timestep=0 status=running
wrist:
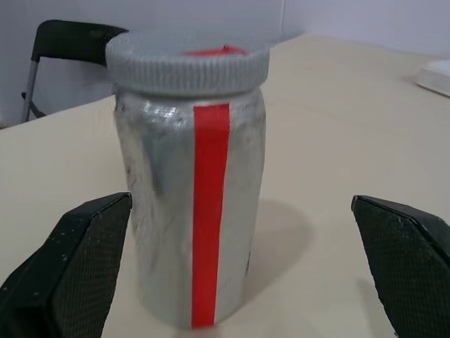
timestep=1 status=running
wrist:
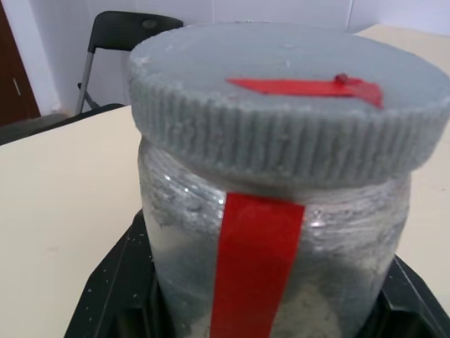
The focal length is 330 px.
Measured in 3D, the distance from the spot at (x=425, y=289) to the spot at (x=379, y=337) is 13 millimeters.
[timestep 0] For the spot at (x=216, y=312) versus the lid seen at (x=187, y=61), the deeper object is the spot at (x=216, y=312).
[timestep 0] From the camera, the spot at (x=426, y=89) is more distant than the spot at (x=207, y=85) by 344 millimeters.
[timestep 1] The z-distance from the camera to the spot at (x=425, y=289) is 63 millimeters.
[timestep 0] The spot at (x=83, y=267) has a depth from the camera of 67 millimeters.
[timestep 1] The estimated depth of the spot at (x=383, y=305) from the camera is 60 millimeters.
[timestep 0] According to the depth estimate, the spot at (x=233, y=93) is 96 millimeters from the camera.
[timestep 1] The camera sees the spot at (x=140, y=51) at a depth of 61 millimeters.
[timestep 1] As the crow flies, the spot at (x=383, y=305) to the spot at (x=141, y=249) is 47 millimeters.
